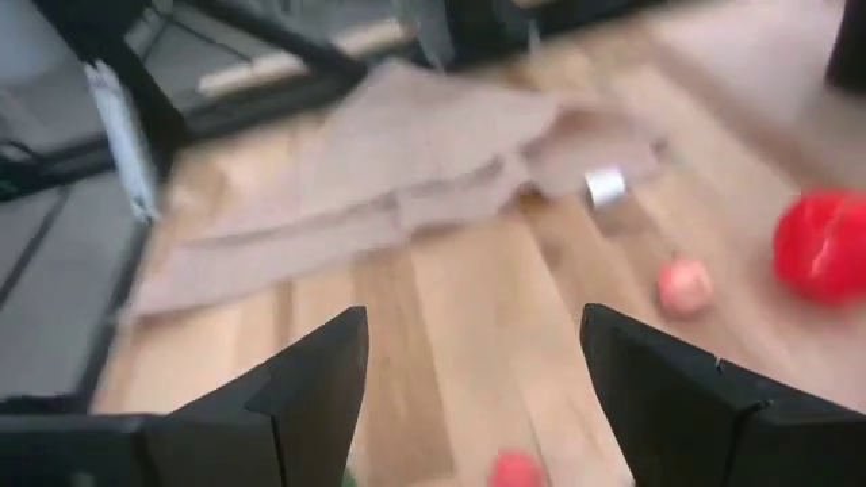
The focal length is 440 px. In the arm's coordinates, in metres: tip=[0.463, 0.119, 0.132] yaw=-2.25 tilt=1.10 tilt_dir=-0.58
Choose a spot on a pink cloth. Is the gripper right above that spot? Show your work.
Pink cloth: pixel (437, 144)
Going straight down, the gripper lands at: (508, 466)
Offset right in the image: about -0.032 m
Offset up in the image: about 0.269 m
Image right, in the arm's axes = (cos(yaw), sin(yaw)) = (cos(-2.25), sin(-2.25)) = (-0.628, -0.778)
Image up, in the arm's axes = (-sin(yaw), cos(yaw)) = (0.778, -0.628)
Move = offset right * image right + offset up * image up = -0.032 * (-0.628, -0.778) + 0.269 * (0.778, -0.628) = (0.229, -0.144) m
New position = tip + move = (0.463, 0.119) + (0.229, -0.144) = (0.692, -0.025) m
Length of the move = sqrt(0.229^2 + (-0.144)^2) = 0.271 m
Lined up (within 0.02 m)? 0.271 >= 0.02, so no
